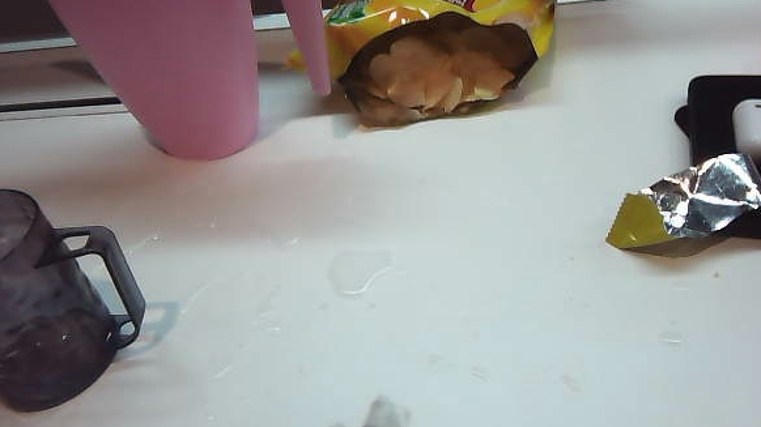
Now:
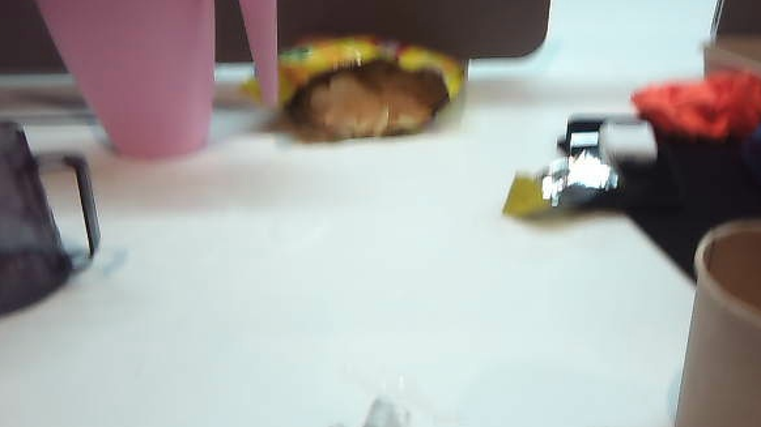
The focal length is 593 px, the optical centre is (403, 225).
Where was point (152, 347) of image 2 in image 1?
out of view
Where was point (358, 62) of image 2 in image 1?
[424, 16]
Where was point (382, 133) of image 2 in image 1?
[455, 110]
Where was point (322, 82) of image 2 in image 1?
[382, 46]
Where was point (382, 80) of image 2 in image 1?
[453, 38]
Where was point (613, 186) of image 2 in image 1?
[754, 207]
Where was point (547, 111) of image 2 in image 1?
[660, 55]
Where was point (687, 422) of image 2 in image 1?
out of view
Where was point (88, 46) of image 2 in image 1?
[109, 48]
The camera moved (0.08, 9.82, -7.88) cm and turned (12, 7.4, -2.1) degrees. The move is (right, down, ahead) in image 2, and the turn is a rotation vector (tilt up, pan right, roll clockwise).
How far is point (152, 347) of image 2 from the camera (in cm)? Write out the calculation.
Match in image 1: out of view, so can't triangulate
Depth: about 32.4 cm
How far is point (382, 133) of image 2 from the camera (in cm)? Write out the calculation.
Match in image 1: (455, 110)
Lens distortion: small
With the camera's turn undone = (455, 110) rotated by (-12, -7.4, 2.1) degrees = (380, 236)
Shift in y = 236 - 133 = 103 px
Pixels from centre = 236 - 225 = 11 px
Depth = (focal length * move down - pixels from centre * move ahead) / shift = (593 * 9.82 - 11 * (-7.88)) / 103 = (5823.26 - (-86.68)) / 103 = 5909.94 / 103 = 57.4 cm
